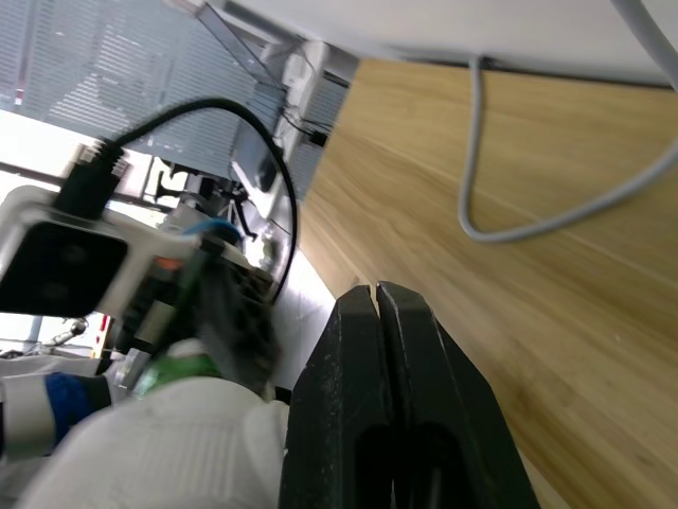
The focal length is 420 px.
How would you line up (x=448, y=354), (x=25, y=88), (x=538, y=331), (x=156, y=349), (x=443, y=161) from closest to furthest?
(x=448, y=354), (x=156, y=349), (x=538, y=331), (x=443, y=161), (x=25, y=88)

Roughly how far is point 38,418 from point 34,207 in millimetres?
226

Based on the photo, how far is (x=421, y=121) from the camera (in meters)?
0.461

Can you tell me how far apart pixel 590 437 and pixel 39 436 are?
0.379 metres

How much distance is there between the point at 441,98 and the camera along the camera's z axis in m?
0.439

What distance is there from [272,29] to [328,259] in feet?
2.109

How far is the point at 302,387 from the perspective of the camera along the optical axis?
0.222ft

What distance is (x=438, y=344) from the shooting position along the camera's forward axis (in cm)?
7.1

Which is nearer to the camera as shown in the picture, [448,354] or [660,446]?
[448,354]

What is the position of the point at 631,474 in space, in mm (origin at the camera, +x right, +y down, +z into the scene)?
(158, 120, 224)

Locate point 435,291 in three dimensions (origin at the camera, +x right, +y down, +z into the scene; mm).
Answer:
(87, 34, 384)

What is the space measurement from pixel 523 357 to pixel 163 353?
0.779 ft

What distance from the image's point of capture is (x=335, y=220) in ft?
1.892

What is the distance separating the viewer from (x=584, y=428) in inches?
9.79

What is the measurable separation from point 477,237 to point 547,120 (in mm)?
106

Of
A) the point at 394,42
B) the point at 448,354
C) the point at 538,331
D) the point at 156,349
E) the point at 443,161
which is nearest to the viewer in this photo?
the point at 448,354

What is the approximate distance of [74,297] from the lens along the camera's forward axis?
17.6cm

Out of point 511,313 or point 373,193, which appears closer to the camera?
point 511,313

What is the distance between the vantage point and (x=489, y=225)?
0.350m

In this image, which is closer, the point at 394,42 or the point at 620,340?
the point at 620,340

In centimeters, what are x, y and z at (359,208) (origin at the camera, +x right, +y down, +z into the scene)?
(2.2, -5.8, 52.9)

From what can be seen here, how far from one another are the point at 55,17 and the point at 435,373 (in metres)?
1.519

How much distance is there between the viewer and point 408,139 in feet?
1.551
